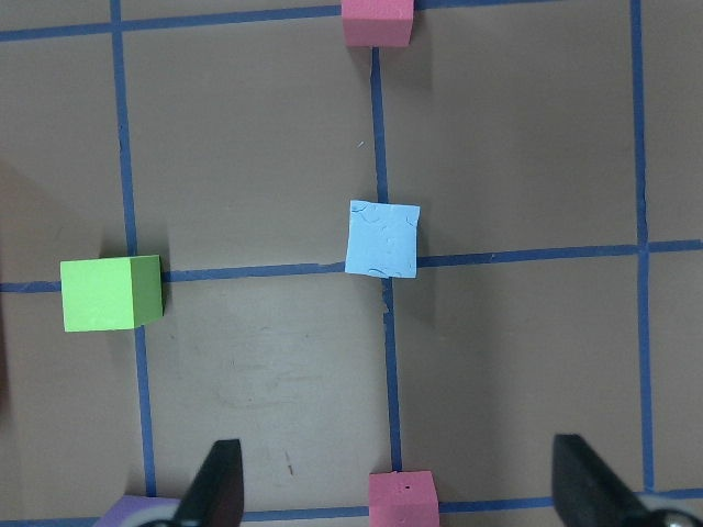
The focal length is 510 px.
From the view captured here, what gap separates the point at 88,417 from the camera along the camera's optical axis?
1.689ft

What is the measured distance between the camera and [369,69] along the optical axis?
1.551ft

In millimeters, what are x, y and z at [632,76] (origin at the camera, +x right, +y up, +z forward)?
(247, 169, 466)

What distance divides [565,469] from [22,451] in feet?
1.880

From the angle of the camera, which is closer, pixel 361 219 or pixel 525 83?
pixel 361 219

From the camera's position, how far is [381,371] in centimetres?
50.4

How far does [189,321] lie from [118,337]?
7.4 cm

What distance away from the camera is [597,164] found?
47.0 centimetres

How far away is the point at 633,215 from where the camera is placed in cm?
47.8

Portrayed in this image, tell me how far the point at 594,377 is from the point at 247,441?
13.62 inches

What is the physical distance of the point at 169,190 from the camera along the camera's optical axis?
0.494m

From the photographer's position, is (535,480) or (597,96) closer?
(597,96)

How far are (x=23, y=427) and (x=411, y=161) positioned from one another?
18.49 inches

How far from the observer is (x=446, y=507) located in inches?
20.20

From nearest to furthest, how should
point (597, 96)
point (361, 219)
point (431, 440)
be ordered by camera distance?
point (361, 219), point (597, 96), point (431, 440)

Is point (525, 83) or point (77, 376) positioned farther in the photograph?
point (77, 376)

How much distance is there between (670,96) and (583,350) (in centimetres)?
24.6

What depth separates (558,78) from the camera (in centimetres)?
46.2

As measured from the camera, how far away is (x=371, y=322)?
50.0 cm

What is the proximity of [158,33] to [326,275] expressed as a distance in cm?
27.6

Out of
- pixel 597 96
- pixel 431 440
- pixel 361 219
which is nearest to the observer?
pixel 361 219

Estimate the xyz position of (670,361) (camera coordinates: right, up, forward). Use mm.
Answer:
(298, -96, 493)

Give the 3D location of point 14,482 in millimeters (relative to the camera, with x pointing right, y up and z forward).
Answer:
(-354, -226, 523)
